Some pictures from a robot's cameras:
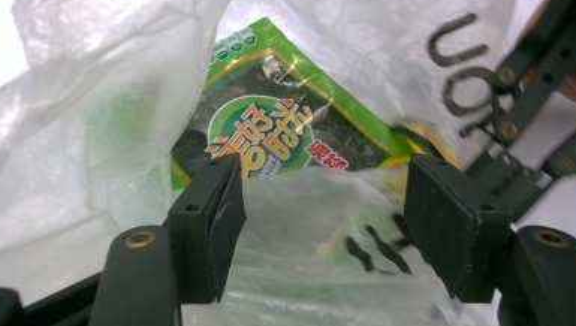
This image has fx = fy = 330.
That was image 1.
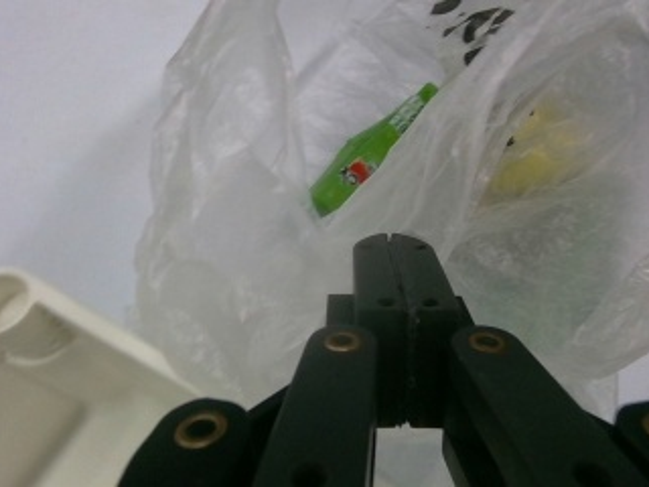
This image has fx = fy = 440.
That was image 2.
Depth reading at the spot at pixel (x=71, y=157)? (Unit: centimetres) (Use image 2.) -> 23.6 centimeters
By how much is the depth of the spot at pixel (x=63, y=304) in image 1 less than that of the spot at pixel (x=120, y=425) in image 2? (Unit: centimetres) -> 11.8 centimeters
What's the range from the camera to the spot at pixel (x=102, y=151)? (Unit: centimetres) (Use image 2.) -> 24.0 centimeters
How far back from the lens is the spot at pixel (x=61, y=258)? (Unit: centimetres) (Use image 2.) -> 21.0 centimeters
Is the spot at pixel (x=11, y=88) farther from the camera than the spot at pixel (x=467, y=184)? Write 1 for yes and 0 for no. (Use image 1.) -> 1
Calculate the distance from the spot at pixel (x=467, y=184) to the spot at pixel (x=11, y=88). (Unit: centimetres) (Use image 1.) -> 20.8 centimeters
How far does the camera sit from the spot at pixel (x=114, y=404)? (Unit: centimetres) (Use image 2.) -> 18.1 centimeters
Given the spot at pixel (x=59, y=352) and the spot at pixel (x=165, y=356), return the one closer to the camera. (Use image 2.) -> the spot at pixel (x=165, y=356)
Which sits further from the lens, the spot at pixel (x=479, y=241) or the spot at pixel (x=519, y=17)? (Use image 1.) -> the spot at pixel (x=519, y=17)
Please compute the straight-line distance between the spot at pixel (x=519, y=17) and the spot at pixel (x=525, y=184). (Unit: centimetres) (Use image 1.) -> 22.2 centimeters
